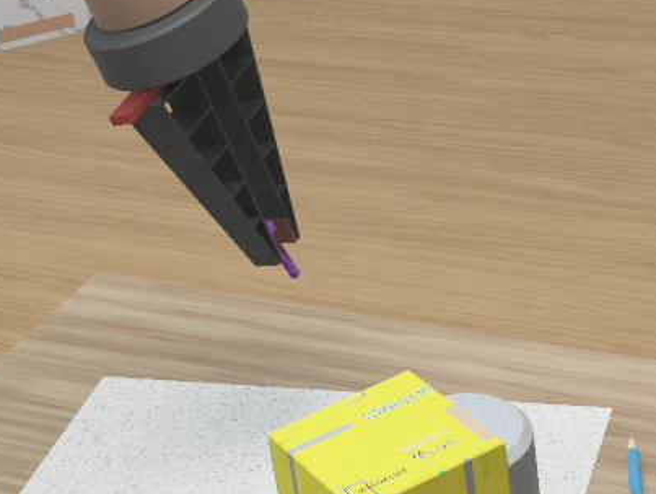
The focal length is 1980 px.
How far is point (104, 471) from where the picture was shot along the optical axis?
1125 millimetres

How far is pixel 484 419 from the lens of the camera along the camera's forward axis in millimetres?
902

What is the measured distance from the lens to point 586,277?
8.740 ft

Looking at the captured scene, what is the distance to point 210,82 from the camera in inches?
39.90

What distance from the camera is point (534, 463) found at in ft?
2.94
